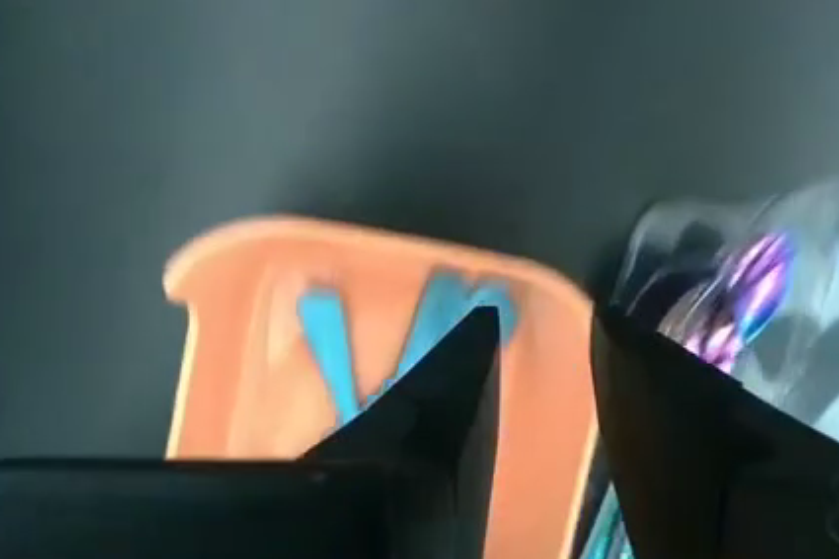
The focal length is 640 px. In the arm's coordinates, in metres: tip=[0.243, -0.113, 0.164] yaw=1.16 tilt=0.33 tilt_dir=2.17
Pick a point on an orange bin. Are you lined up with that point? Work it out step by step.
Orange bin: pixel (231, 382)
Spot straight below the gripper: (437, 236)
Offset right in the picture ≈ -0.086 m
Offset up in the picture ≈ -0.058 m
Picture right, in the arm's axes = (cos(yaw), sin(yaw)) = (cos(1.16), sin(1.16)) = (0.399, 0.917)
Picture up, in the arm's axes = (-sin(yaw), cos(yaw)) = (-0.917, 0.399)
Move = offset right × picture right + offset up × picture up = -0.086 × (0.399, 0.917) + (-0.058) × (-0.917, 0.399) = (0.019, -0.102) m
Goal = tip + move = (0.243, -0.113) + (0.019, -0.102) = (0.262, -0.215) m
Distance to move = √(0.019² + (-0.102)²) = 0.104 m
Lined up (within 0.02 m)? 0.104 ≥ 0.02, so no
